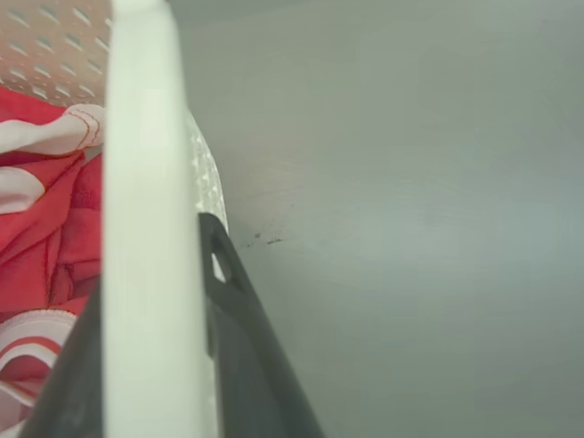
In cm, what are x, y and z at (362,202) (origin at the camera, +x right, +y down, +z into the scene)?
(4.7, -1.2, 31.8)

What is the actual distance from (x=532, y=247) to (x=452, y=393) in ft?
0.362

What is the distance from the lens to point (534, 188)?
34.4 cm

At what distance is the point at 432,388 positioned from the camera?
314 millimetres

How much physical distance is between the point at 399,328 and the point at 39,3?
11.31 inches

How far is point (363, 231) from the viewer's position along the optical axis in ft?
1.043

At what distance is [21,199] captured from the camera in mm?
163

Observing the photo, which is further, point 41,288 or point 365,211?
point 365,211

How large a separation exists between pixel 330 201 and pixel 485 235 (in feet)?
0.347

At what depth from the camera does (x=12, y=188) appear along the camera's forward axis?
6.09 inches

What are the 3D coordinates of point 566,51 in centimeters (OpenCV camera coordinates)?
(19.9, -12.4, 36.8)

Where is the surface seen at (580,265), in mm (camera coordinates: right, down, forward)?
(183, 30, 326)

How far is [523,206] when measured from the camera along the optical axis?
13.30 inches

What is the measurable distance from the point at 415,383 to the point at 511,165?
167mm

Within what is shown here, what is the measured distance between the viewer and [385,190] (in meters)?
0.321

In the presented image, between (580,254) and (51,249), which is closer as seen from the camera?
(51,249)

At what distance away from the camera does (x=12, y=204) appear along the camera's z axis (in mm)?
161

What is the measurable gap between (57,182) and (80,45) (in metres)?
0.060

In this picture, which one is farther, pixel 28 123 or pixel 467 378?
pixel 467 378

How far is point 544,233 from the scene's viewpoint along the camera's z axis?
1.097ft

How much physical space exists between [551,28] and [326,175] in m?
0.213
